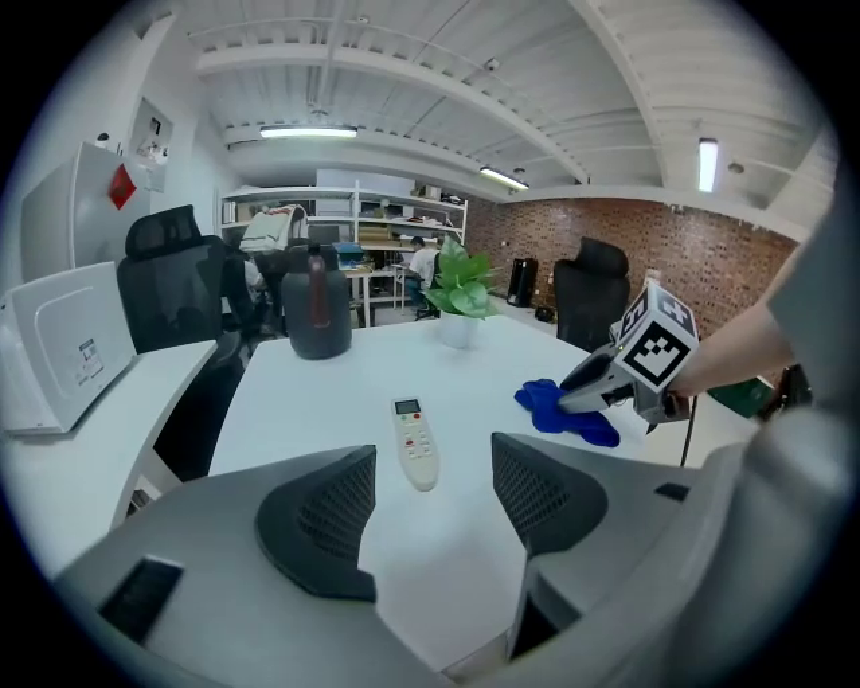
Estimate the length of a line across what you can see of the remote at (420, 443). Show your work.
Real size ≈ 4.2 cm
Edge pixels: (398, 449), (434, 441)
Size in the image = √((434 - 398)² + (449 - 441)²) = 37 px
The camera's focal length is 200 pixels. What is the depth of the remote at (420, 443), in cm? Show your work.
Depth = focal length · real size / size in the image = 200 · 4.2 / 37 = 22.7 cm
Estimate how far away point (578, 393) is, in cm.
22.7
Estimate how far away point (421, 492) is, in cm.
17.6
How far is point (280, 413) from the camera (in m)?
0.242
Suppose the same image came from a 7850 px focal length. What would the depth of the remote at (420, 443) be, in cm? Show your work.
Depth = focal length · real size / size in the image = 7850 · 4.2 / 37 = 891.1 cm
